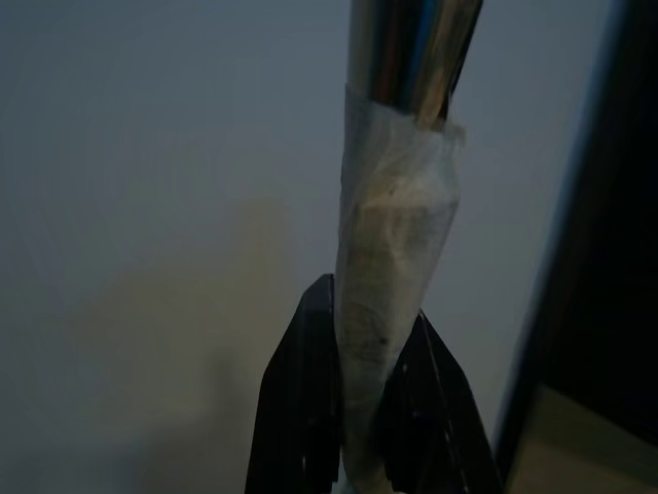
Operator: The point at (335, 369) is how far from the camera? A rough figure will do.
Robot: Around 7 centimetres
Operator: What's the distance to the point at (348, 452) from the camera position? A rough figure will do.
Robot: Around 8 centimetres
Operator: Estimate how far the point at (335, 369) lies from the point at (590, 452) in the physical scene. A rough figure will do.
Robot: Around 101 centimetres
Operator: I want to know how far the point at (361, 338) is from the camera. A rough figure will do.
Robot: Around 7 centimetres
